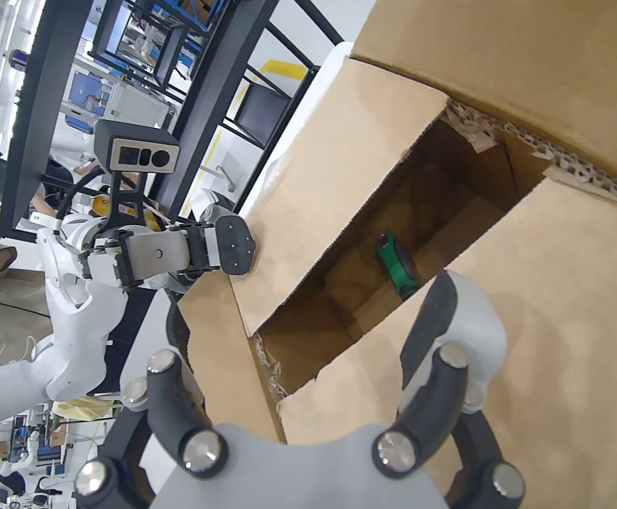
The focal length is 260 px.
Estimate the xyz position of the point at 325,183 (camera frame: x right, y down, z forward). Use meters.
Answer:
(0.012, -0.053, 0.205)

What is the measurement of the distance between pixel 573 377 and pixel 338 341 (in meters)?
0.243

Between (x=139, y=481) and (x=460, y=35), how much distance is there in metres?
0.241

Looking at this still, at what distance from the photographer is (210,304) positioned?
28.1 cm

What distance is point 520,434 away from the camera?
0.307 ft

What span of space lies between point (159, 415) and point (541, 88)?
0.624 ft

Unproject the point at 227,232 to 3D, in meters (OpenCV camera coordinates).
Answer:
(-0.080, -0.018, 0.256)

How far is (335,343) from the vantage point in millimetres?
304

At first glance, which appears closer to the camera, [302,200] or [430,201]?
[302,200]

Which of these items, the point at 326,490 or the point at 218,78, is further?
the point at 218,78

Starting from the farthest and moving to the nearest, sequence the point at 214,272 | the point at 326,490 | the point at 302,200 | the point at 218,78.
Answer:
the point at 218,78 > the point at 214,272 > the point at 302,200 > the point at 326,490

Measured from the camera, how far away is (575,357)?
0.086 m

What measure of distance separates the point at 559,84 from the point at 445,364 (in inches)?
5.21

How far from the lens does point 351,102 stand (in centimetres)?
20.4

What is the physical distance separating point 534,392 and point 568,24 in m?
0.159

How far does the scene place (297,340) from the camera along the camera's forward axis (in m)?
0.267

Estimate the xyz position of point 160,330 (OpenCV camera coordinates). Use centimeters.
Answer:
(-5.1, 2.7, 8.9)

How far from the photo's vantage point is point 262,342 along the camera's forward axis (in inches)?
9.27

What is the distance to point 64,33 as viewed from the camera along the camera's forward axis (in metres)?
0.479

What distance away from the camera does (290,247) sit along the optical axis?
0.221 meters

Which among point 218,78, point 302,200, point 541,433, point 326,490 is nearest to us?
point 326,490
